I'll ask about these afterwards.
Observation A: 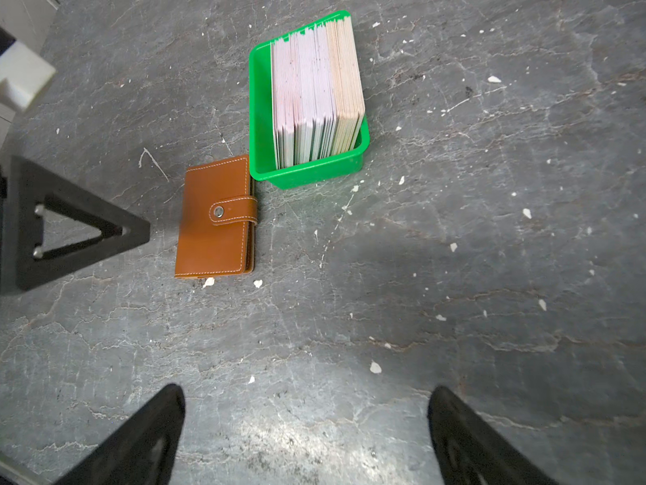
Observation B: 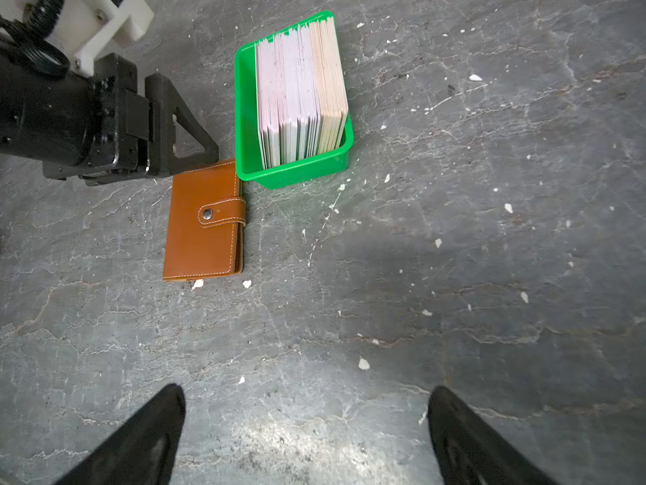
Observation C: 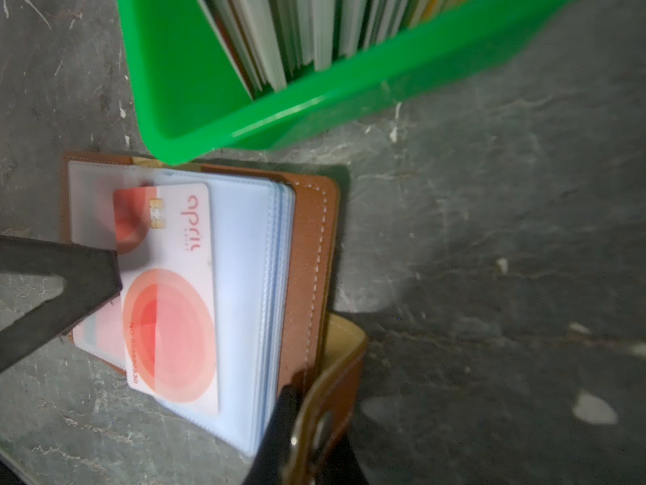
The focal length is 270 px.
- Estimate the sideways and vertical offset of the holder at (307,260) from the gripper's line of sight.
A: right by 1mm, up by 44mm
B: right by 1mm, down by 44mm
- A
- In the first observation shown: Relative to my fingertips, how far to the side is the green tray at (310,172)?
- Right by 5mm
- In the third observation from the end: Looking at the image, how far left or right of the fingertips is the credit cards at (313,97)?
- Right by 8mm
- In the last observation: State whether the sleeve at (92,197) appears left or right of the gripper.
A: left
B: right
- A
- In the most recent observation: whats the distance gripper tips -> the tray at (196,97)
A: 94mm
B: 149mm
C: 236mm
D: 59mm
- A
